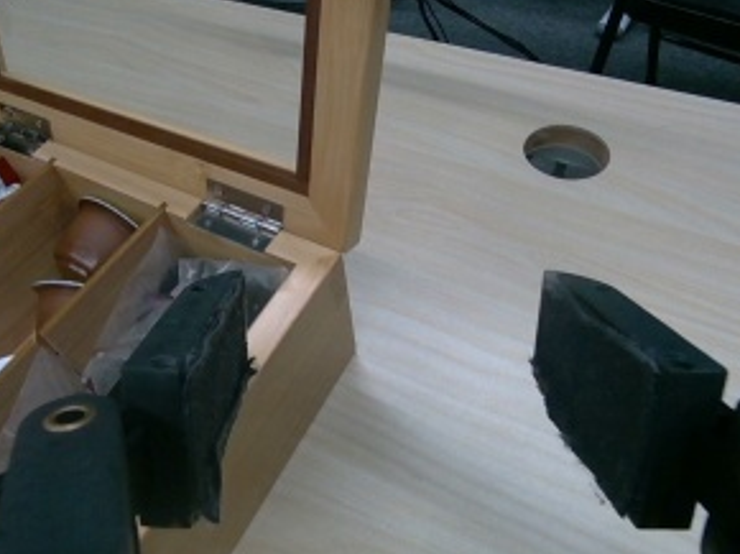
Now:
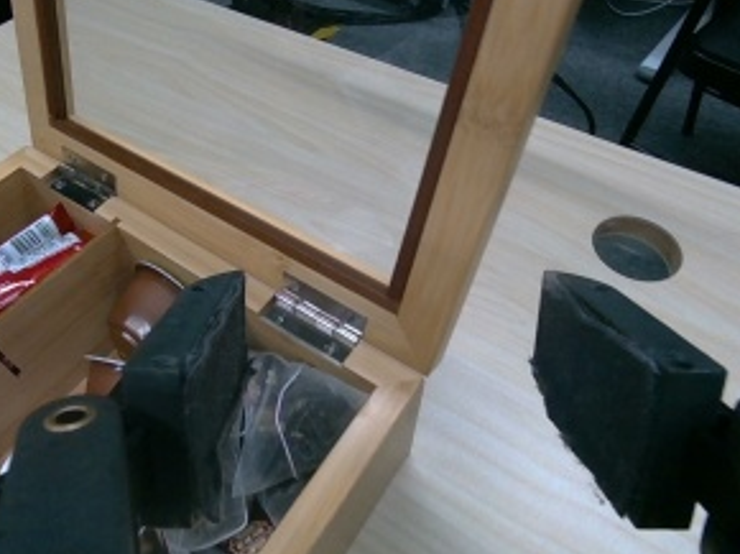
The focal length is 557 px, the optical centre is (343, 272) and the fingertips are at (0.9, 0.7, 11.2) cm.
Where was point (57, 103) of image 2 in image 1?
out of view
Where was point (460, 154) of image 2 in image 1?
[330, 18]
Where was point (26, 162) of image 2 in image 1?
out of view
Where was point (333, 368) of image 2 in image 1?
[258, 259]
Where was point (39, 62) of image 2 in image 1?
out of view
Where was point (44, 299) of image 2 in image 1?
out of view
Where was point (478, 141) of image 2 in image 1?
[342, 1]
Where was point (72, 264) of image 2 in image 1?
[13, 202]
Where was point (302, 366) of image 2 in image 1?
[230, 262]
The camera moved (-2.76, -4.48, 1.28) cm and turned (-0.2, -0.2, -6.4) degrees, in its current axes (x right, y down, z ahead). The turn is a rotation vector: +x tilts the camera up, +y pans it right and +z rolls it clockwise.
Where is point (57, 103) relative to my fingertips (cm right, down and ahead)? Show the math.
In image 1: out of view, so can't triangulate
Estimated depth ≈ 25.8 cm
Right of the camera ≈ -13.4 cm
Down from the camera ≈ -7.9 cm
Offset = (right, down, depth) - fingertips = (-13.4, -7.9, 25.8) - (0.9, 0.7, 11.2) = (-14.3, -8.6, 14.6) cm
If I closed now, would that point be between the fingertips? no
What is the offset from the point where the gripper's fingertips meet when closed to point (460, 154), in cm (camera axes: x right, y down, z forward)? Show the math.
In image 1: (330, 18)
Lens distortion: small
Corrected for the turn = (330, 18) rotated by (0.2, 0.2, 6.4) degrees = (360, 16)
Shift in y = 16 - 154 = -138 px
Pixels from centre = 16 - 272 = -256 px
Depth = (focal length · move down - pixels from centre · move ahead) / shift = (557 · (-4.48) - (-256) · 1.28) / (-138) = (-2495.36 - (-327.68)) / (-138) = -2167.68 / (-138) = 15.7 cm
Right of the camera = (x - centre x) · depth / focal length = (460 - 343) · 15.7 / 557 = 3.3 cm
Down from the camera = (y - centre y) · depth / focal length = (154 - 272) · 15.7 / 557 = -3.3 cm
Offset = (right, down, depth) - fingertips = (3.3, -3.3, 15.7) - (0.9, 0.7, 11.2) = (2.4, -4.0, 4.5) cm
If I closed now, would that point be between the fingertips? no
